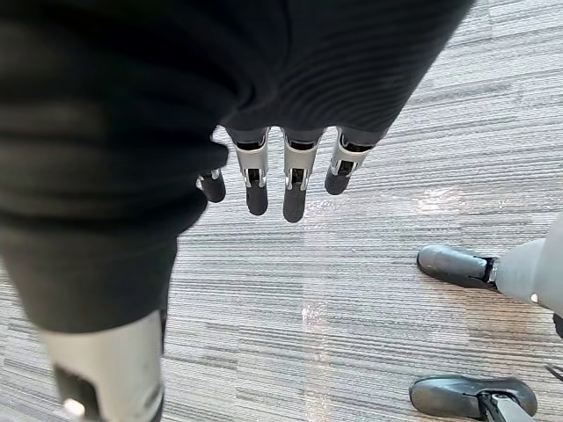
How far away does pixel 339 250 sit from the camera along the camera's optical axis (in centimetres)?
58.0

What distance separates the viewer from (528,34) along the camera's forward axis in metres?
0.507

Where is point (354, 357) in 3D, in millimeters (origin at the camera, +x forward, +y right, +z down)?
(539, 163, 278)

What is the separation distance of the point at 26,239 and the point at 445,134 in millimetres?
654

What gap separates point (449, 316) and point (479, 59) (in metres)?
0.518

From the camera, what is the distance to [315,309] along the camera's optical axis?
58.1 centimetres

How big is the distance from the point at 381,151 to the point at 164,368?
2.535 feet

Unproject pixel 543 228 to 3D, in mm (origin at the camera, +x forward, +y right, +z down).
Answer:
(459, 474, 13)

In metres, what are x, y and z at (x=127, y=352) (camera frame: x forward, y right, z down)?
(0.052, -0.029, 0.026)

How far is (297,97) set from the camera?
0.063 meters

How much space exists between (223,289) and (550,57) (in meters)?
0.843

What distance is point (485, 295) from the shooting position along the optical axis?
1.570 ft

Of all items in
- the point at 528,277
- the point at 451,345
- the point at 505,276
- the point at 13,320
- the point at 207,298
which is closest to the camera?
the point at 528,277

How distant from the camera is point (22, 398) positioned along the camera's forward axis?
0.913 meters

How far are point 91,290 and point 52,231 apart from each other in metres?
0.012

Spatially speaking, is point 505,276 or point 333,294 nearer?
point 505,276

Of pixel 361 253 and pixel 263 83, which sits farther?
pixel 361 253

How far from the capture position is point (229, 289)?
0.666 m

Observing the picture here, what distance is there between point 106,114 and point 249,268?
63.1cm

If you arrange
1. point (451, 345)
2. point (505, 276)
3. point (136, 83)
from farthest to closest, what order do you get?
point (451, 345) > point (505, 276) > point (136, 83)

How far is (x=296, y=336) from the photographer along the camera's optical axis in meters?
0.588

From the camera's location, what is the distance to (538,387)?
429 mm

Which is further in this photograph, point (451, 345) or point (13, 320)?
point (13, 320)
